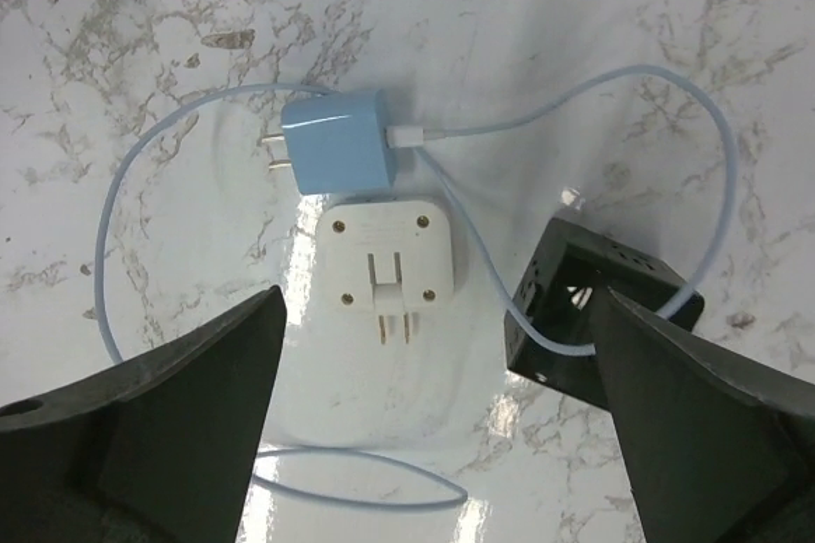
Judging by the image, which way, down or up, should the pale blue plug go to reach the white adapter?

down

Which direction, right or left, takes the gripper closer to the white adapter?

left

In this photo, is the pale blue plug on the left or the right side of the gripper?

left

